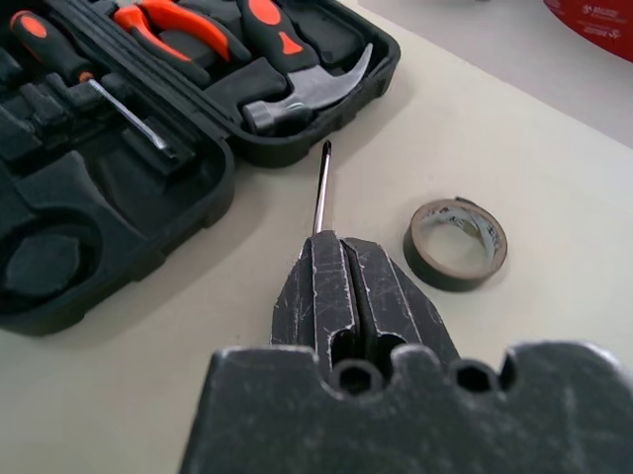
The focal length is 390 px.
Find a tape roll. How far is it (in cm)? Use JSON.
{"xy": [460, 212], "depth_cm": 20.9}
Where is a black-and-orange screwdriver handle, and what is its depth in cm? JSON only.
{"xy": [269, 29], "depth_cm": 26.7}
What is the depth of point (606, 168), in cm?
24.6
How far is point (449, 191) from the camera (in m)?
0.230
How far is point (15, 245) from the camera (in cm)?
18.8
